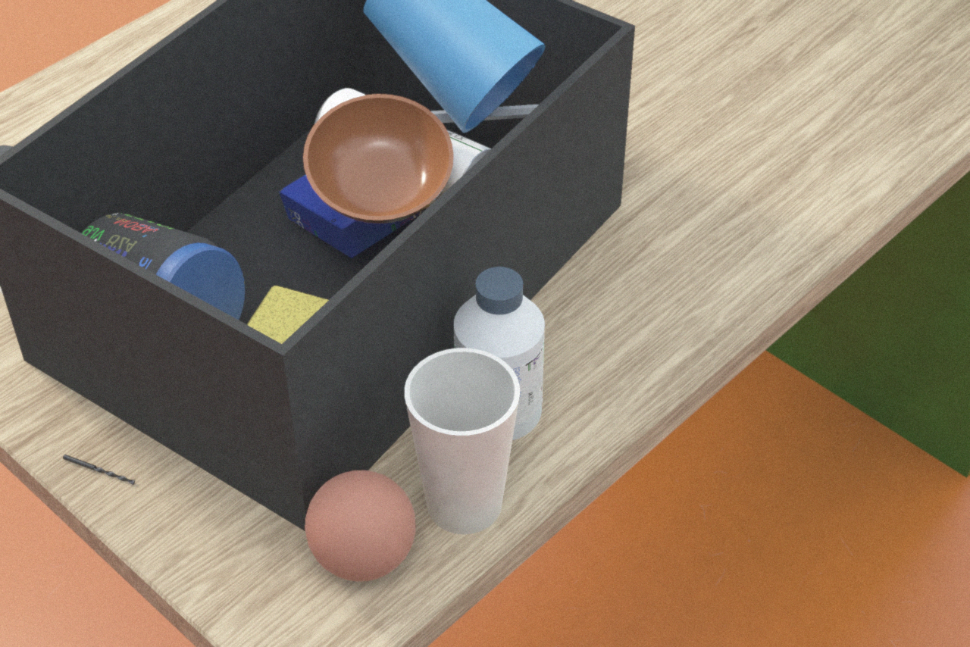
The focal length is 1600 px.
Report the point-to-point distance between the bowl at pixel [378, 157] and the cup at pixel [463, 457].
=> 25.4 cm
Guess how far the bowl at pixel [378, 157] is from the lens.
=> 110.8 cm
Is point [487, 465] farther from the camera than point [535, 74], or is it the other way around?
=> point [535, 74]
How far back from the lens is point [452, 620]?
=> 101.1 cm
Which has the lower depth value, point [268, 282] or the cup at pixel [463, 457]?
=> the cup at pixel [463, 457]
